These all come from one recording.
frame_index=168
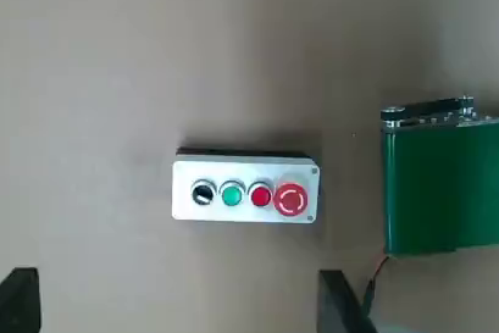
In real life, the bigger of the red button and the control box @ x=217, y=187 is the control box.
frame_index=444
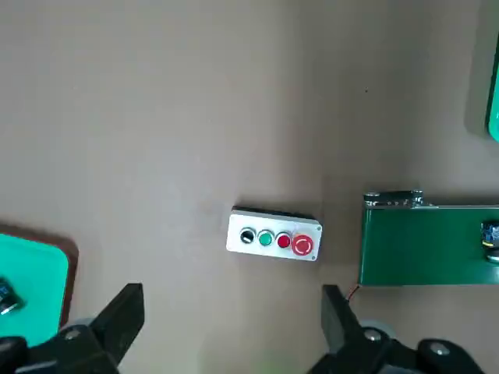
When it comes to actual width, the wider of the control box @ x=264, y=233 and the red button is the control box.
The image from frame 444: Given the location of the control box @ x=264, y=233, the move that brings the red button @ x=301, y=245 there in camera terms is 67 millimetres to the left, 21 millimetres up and 8 millimetres forward.
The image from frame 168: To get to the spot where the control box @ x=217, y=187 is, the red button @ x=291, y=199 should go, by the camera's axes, 82 millimetres to the left, 12 millimetres up and 14 millimetres forward.
